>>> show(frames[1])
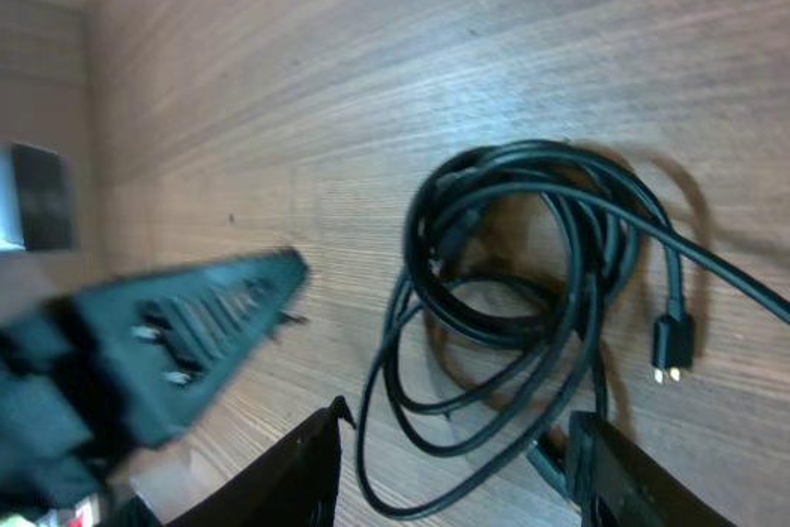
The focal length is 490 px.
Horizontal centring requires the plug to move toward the left.
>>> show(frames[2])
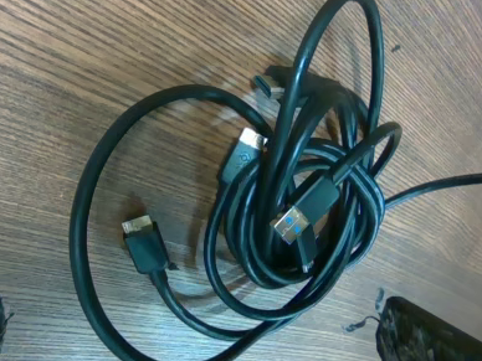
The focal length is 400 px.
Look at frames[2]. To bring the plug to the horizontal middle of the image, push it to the right.
